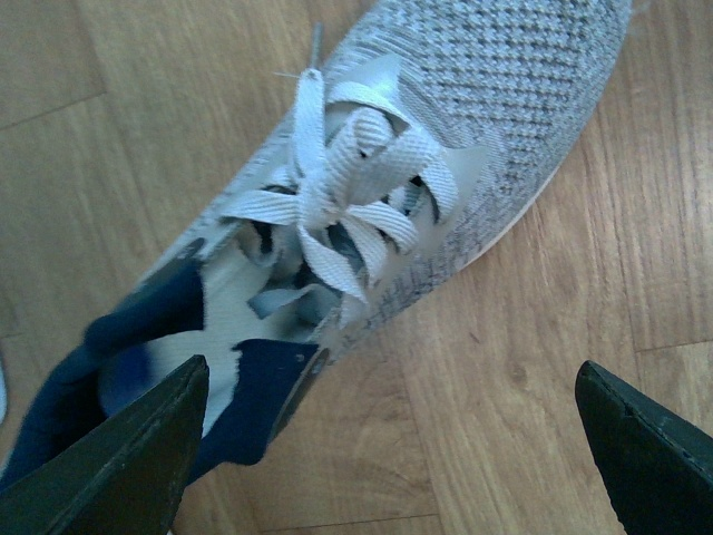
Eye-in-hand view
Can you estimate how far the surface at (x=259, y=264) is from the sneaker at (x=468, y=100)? 7.6 cm
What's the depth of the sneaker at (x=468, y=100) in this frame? 12.9 cm
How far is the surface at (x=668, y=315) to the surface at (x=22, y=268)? 32.2 cm
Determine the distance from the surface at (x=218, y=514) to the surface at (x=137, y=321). 20.0 cm
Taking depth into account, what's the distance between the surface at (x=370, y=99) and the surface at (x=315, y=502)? 21.6 cm
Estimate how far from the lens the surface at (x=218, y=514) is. 25.3 cm
